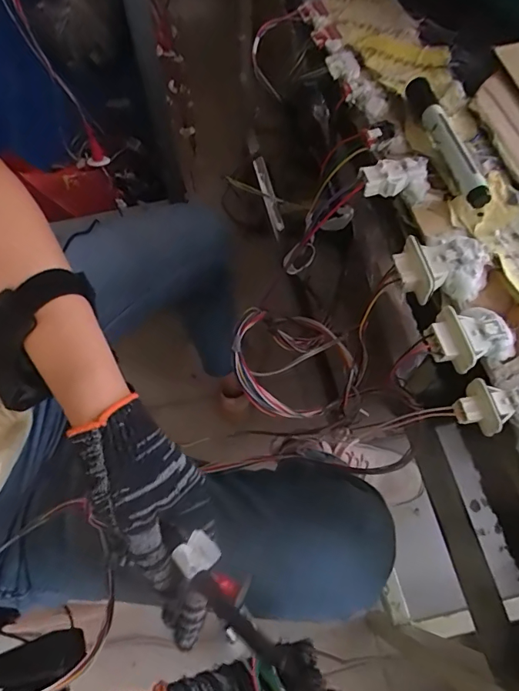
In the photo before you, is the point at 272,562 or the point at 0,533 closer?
the point at 272,562

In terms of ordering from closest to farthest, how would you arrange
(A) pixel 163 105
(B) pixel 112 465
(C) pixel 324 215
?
1. (B) pixel 112 465
2. (C) pixel 324 215
3. (A) pixel 163 105

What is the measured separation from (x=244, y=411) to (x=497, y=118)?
2.551ft

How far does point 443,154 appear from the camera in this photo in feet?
1.167

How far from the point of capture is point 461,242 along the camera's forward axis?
309mm

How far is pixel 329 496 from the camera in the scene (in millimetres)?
389

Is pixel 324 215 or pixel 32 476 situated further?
pixel 32 476

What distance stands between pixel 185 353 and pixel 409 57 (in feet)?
2.361

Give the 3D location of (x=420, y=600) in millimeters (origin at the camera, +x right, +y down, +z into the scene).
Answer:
(337, 533, 958)

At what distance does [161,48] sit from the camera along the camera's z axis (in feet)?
3.163

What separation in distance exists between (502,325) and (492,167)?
0.149m

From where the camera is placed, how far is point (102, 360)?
0.300m

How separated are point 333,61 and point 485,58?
0.158 meters

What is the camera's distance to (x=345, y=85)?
1.362 ft

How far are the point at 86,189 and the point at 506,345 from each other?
3.628ft

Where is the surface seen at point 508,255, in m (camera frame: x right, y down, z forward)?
(0.172, -0.062, 0.318)

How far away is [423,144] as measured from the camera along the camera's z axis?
37.7cm

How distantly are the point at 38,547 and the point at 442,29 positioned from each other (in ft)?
2.197

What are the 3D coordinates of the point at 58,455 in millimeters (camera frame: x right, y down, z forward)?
(-205, 112, 467)

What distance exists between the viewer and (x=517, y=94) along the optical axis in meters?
0.414

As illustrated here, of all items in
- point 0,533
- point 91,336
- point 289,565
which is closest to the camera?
point 91,336

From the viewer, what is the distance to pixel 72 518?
41.4 cm
